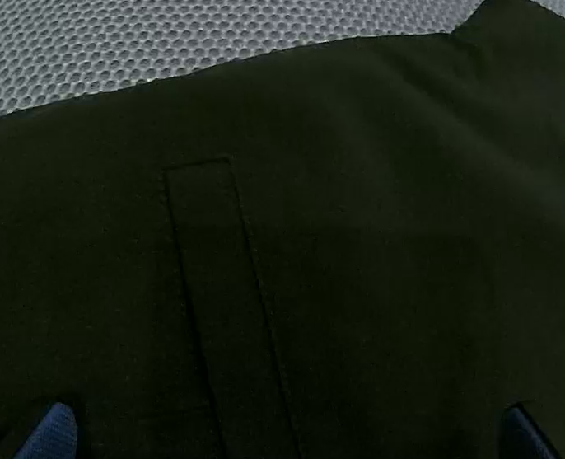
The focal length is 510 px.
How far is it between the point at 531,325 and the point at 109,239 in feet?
0.39

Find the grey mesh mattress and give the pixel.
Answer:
(35, 10)

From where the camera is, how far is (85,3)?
0.19 m

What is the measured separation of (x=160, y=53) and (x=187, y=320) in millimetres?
113

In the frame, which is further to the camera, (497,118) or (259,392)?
(497,118)

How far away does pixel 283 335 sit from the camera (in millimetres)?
118

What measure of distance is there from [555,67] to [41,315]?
0.21 meters

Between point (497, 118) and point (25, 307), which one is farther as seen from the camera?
point (497, 118)

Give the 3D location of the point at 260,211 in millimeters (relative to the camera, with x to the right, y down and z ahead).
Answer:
(-5, -5, 126)

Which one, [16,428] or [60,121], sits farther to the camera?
[60,121]

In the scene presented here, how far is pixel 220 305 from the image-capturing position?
11.8 centimetres

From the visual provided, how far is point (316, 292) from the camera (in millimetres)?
123

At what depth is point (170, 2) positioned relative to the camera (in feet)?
0.65

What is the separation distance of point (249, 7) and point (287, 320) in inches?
5.60

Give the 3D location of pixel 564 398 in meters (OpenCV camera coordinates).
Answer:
(0.086, 0.050, 0.130)

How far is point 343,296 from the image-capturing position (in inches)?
4.90

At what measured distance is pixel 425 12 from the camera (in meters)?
0.21

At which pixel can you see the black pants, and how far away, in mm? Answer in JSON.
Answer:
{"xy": [366, 273], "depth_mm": 128}

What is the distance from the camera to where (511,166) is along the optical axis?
15.8cm
